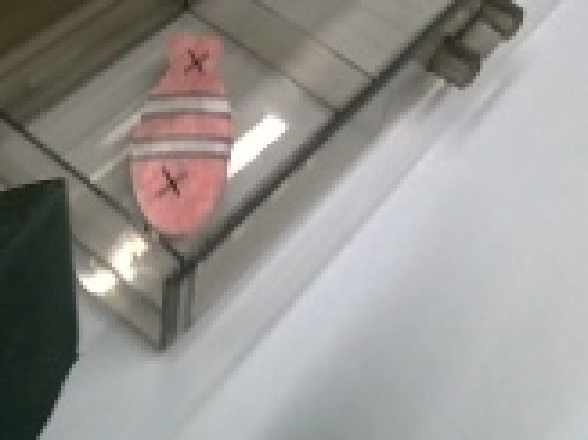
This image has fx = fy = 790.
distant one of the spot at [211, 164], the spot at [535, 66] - the spot at [535, 66]
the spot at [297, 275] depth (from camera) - 17.8 cm
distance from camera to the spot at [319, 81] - 20.8 cm
